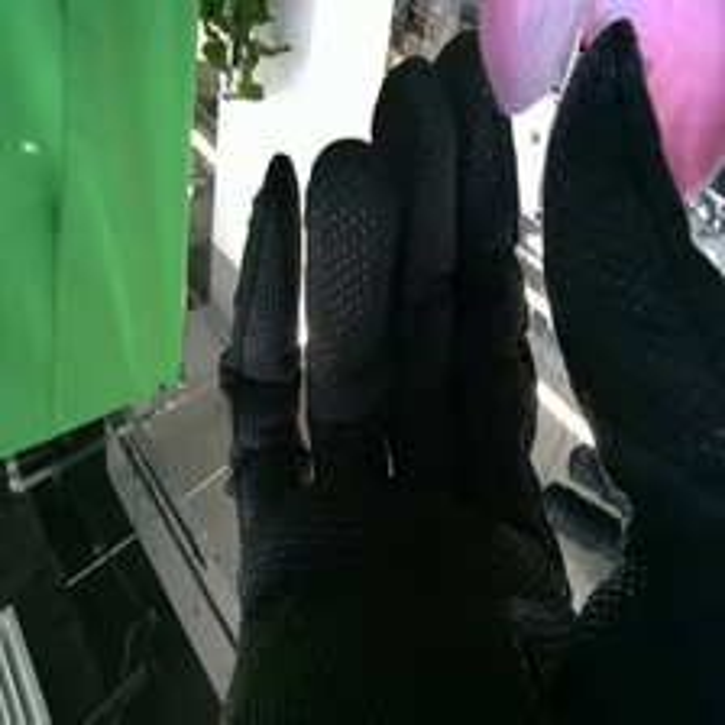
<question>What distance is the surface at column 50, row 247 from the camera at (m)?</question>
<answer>0.951 m</answer>
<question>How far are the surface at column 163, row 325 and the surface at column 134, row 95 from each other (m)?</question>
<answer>0.442 m</answer>
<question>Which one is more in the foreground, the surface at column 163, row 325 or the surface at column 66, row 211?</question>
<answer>the surface at column 66, row 211</answer>
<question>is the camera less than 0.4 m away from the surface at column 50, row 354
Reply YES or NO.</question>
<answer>NO</answer>
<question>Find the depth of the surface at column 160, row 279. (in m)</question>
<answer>1.174 m</answer>
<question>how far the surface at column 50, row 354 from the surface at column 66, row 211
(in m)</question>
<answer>0.252 m</answer>
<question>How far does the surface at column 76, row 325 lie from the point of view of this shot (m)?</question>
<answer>1.054 m</answer>
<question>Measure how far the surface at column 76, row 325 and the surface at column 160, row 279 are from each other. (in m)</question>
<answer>0.233 m</answer>
